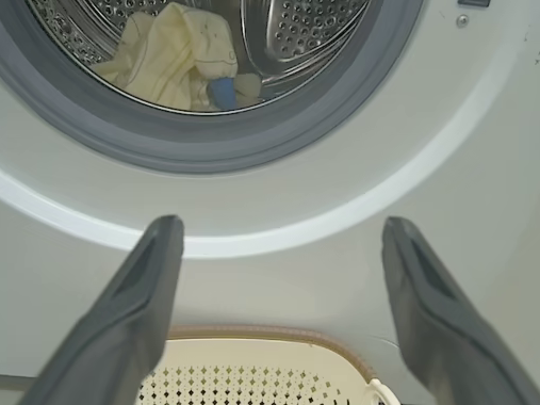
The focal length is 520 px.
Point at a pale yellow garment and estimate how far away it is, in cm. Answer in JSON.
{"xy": [174, 54], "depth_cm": 50.6}
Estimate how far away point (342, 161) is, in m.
0.405
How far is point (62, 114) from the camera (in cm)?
38.4
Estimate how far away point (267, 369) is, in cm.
49.1
